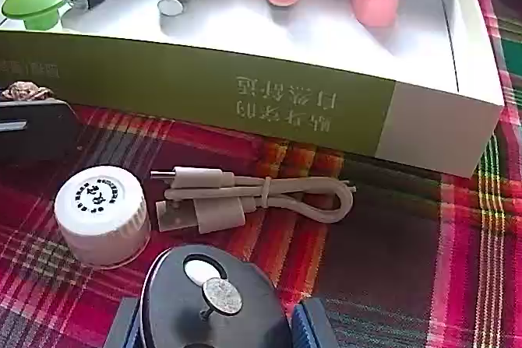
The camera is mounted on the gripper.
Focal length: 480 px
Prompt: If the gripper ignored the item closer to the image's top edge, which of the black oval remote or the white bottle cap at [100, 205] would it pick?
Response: the black oval remote

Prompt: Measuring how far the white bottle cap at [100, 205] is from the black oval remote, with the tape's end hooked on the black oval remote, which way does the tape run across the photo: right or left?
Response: left

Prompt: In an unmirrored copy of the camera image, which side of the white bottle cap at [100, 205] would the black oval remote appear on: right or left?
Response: right

